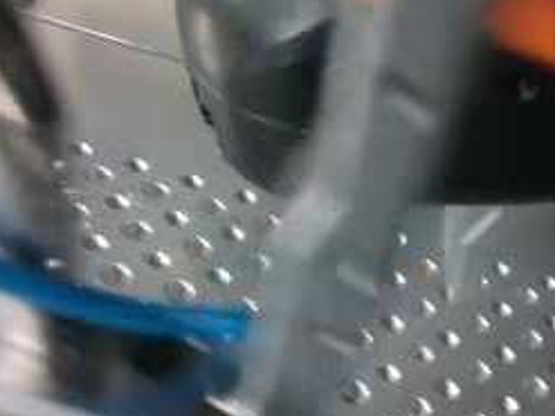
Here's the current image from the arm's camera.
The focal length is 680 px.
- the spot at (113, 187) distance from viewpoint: 25 cm
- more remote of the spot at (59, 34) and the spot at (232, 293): the spot at (59, 34)
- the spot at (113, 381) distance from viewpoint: 19 cm
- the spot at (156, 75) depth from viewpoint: 30 cm
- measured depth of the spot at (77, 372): 19 cm
